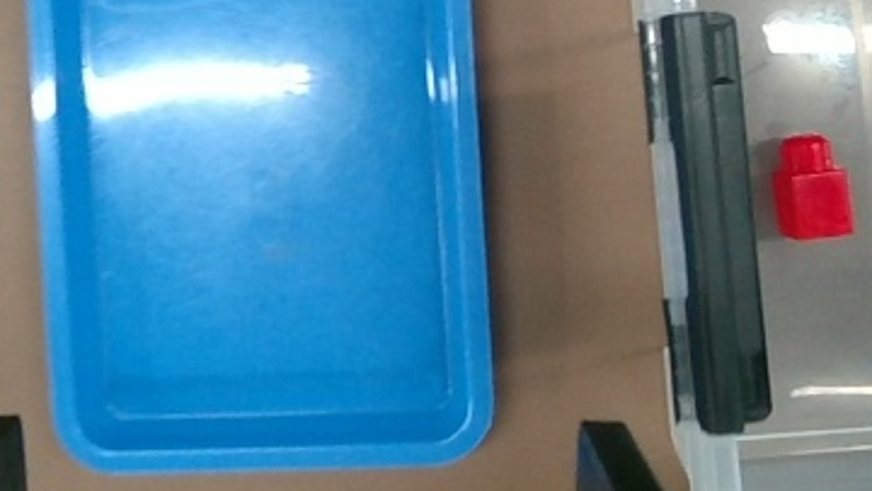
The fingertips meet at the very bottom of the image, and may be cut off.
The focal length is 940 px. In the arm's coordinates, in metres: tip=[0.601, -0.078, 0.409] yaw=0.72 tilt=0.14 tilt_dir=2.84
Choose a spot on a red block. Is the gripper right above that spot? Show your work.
Red block: pixel (815, 187)
Where the gripper would land: (395, 244)
Error right in the image ≈ 0.237 m
Error up in the image ≈ 0.033 m
Image right, in the arm's axes = (cos(yaw), sin(yaw)) = (cos(0.72), sin(0.72)) = (0.752, 0.659)
Image up, in the arm's axes = (-sin(yaw), cos(yaw)) = (-0.659, 0.752)
Move = error right × image right + error up × image up = 0.237 × (0.752, 0.659) + 0.033 × (-0.659, 0.752) = (0.156, 0.181) m
New position = tip + move = (0.601, -0.078) + (0.156, 0.181) = (0.757, 0.103) m
Distance to move = √(0.156² + 0.181²) = 0.239 m
Lined up (within 0.02 m)? 0.239 ≥ 0.02, so no
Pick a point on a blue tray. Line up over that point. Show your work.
Blue tray: pixel (49, 206)
Where the gripper would land: (395, 244)
Error right in the image ≈ -0.208 m
Error up in the image ≈ 0.027 m
Image right, in the arm's axes = (cos(yaw), sin(yaw)) = (cos(0.72), sin(0.72)) = (0.752, 0.659)
Image up, in the arm's axes = (-sin(yaw), cos(yaw)) = (-0.659, 0.752)
Move = error right × image right + error up × image up = -0.208 × (0.752, 0.659) + 0.027 × (-0.659, 0.752) = (-0.174, -0.117) m
New position = tip + move = (0.601, -0.078) + (-0.174, -0.117) = (0.427, -0.195) m
Distance to move = √((-0.174)² + (-0.117)²) = 0.210 m
Lined up to begin with (within 0.02 m)? 0.210 ≥ 0.02, so no
